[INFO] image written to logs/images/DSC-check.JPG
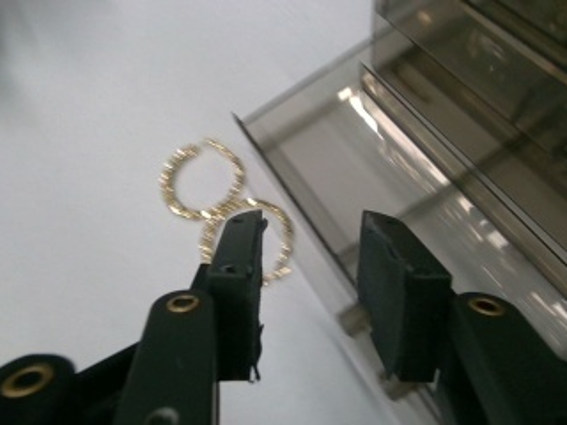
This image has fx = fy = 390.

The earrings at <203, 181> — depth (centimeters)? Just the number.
19.7
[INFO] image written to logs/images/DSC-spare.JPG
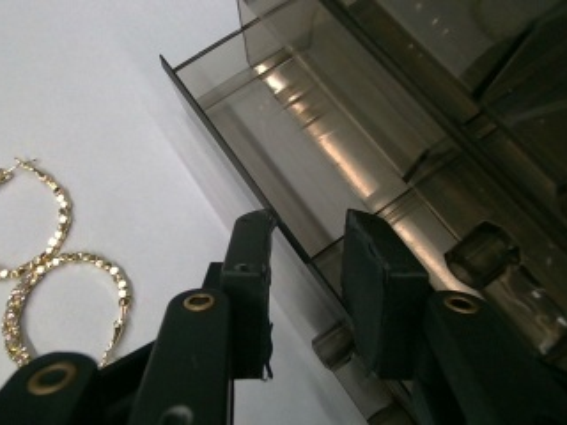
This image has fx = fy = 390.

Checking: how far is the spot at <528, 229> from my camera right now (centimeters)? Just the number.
6.9
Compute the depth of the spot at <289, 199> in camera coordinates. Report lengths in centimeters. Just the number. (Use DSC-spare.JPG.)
13.7
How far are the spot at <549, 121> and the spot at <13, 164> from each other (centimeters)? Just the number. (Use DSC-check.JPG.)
26.9
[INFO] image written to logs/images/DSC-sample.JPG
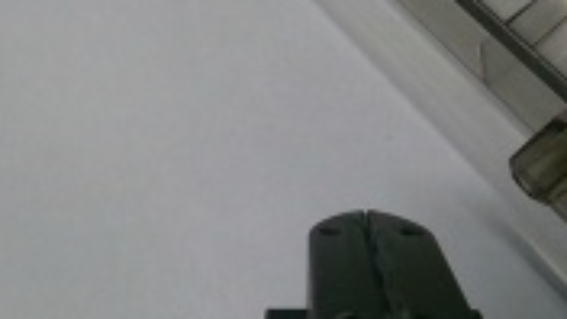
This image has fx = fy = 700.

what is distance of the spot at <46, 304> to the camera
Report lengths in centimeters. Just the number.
15.0
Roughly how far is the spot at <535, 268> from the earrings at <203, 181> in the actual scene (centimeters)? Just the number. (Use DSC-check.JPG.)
15.2
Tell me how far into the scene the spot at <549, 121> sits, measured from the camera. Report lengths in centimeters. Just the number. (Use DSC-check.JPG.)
12.3
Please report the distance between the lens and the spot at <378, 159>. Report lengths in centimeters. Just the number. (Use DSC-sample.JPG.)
13.9
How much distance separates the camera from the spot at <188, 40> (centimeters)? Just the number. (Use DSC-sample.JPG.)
16.1
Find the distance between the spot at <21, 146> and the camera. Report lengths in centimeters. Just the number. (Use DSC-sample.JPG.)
16.5
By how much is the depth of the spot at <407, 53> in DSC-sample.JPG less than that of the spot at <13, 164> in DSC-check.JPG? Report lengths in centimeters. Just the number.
8.2
